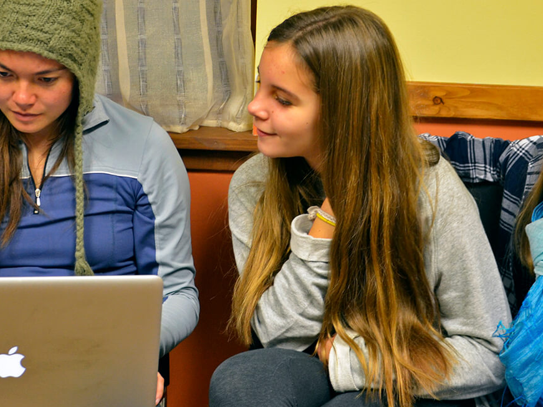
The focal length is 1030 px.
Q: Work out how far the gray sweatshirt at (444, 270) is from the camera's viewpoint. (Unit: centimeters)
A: Maybe 158.4 centimeters.
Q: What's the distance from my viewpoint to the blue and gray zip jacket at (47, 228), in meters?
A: It's roughly 1.665 meters from the lens.
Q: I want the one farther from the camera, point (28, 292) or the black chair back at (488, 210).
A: Farther: the black chair back at (488, 210)
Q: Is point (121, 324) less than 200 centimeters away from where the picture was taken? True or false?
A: true
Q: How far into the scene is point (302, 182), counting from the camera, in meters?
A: 1.734 meters, roughly.
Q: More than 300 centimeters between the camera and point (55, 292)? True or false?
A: false
